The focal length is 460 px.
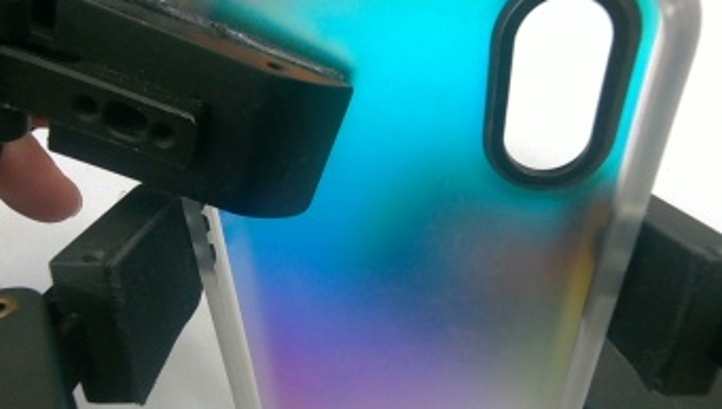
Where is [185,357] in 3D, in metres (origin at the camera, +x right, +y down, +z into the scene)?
(-0.086, 0.074, 0.221)

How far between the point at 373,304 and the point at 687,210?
196 mm

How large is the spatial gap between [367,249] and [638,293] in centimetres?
4.8

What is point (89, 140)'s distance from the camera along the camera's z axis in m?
0.064

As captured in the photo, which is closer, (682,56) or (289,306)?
(682,56)

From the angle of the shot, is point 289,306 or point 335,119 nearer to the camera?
point 335,119

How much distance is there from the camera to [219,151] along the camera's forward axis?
6.1cm

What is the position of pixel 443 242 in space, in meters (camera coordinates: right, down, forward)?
(0.014, 0.007, 0.082)

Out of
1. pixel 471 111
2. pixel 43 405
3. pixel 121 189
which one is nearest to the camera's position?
pixel 43 405

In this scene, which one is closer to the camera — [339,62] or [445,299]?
[339,62]

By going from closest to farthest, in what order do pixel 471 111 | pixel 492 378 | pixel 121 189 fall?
pixel 471 111 < pixel 492 378 < pixel 121 189

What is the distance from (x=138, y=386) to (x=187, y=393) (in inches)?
6.04

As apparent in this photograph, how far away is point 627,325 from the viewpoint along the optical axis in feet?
0.278

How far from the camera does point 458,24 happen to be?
64 mm

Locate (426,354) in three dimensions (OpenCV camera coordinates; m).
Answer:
(0.013, 0.031, 0.094)

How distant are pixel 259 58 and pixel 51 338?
0.047m

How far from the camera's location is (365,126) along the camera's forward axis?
7.1 centimetres

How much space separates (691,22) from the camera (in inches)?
2.51

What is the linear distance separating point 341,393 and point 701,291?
0.224 feet

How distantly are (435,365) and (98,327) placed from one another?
0.206 feet

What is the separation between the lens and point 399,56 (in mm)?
66

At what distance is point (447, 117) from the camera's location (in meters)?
0.071

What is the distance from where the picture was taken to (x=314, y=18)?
64mm
